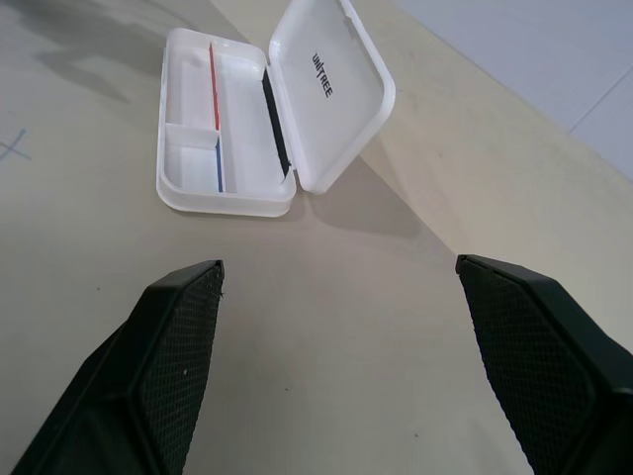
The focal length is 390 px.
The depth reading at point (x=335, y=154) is 24 centimetres.
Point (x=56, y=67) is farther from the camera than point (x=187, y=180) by 4 centimetres.
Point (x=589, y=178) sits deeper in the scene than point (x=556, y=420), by 45 centimetres.
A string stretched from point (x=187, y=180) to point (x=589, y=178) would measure 52 centimetres.
